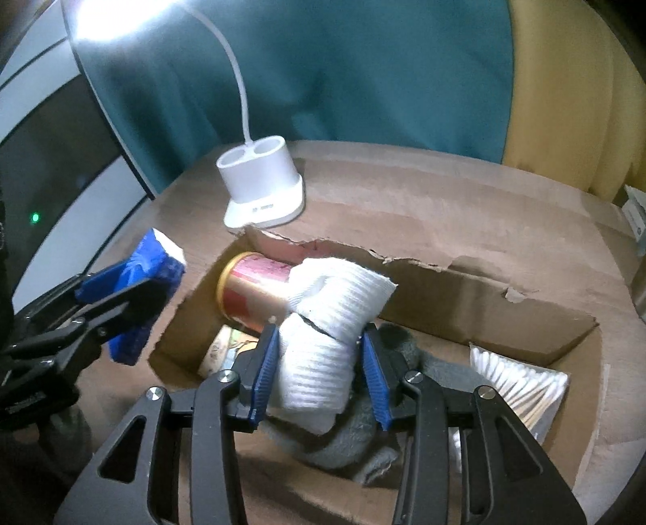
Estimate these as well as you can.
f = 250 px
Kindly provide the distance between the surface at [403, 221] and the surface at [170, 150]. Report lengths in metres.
0.543 metres
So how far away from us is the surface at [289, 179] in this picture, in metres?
0.295 metres
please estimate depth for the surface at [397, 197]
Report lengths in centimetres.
27.1 centimetres
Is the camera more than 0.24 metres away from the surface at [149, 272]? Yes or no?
No
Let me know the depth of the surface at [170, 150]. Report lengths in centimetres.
46.7 centimetres
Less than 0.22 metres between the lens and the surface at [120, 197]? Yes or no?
No
